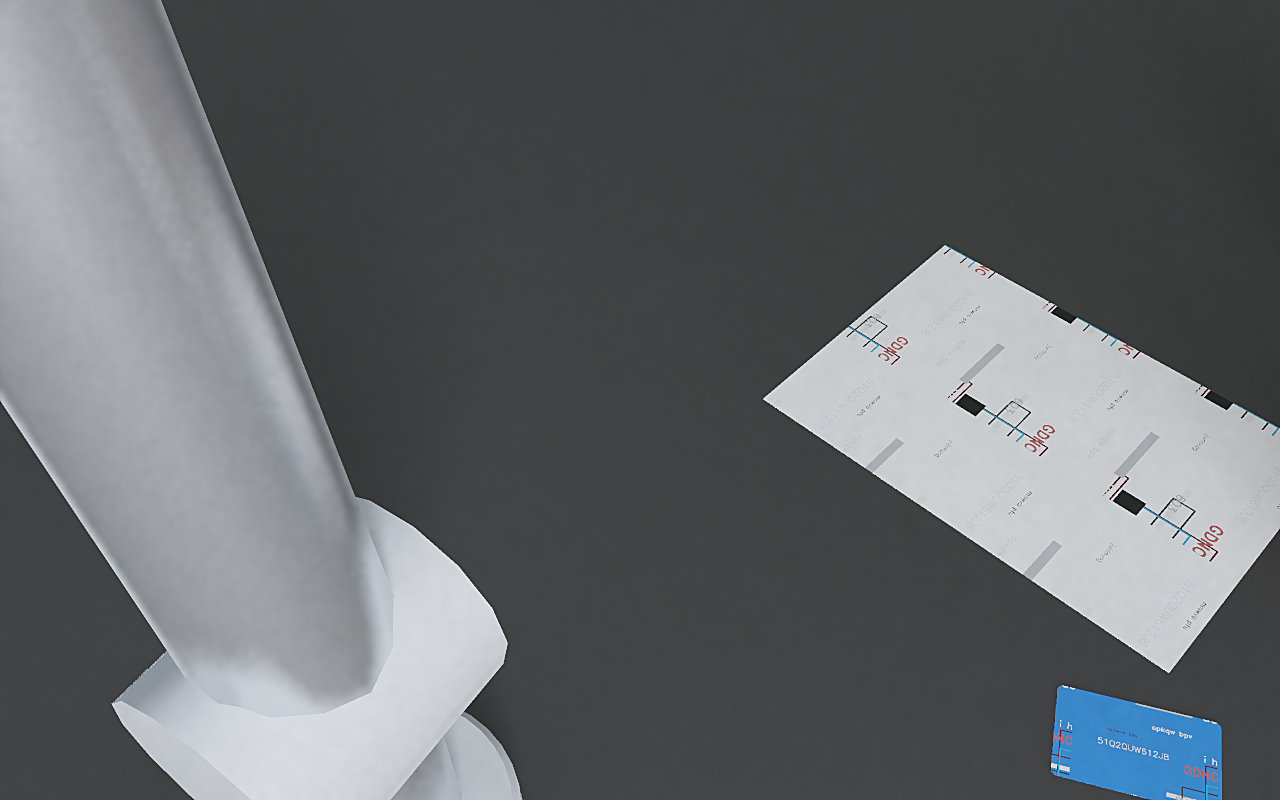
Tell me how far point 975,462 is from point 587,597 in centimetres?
26.4

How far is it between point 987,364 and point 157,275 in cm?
64.5

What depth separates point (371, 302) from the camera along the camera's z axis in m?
0.895

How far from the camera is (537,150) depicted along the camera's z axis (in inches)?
39.70

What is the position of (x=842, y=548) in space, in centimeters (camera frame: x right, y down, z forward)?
(12.3, 9.0, 74.6)

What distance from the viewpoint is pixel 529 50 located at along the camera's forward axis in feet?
3.622

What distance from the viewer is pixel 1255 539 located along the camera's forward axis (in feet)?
2.437

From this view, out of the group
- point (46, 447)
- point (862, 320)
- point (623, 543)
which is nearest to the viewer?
point (46, 447)

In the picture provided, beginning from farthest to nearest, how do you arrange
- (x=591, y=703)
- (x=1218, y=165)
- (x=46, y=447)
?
1. (x=1218, y=165)
2. (x=591, y=703)
3. (x=46, y=447)

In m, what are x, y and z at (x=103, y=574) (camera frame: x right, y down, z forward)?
(-0.325, 0.106, 0.745)

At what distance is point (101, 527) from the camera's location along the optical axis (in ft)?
1.196

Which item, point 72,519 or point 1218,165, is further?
point 1218,165

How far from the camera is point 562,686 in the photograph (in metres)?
0.689

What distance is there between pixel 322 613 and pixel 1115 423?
1.886 feet

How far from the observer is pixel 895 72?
1069 millimetres

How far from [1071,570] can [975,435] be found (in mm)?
111

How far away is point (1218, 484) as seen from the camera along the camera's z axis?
2.528 feet

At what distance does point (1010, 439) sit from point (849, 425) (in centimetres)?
10.4

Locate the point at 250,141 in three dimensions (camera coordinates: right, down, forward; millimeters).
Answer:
(-325, -216, 1025)

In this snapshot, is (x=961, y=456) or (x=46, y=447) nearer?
(x=46, y=447)

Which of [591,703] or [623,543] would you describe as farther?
[623,543]

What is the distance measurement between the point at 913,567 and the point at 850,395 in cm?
13.9

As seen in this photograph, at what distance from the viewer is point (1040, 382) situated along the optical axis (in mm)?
830
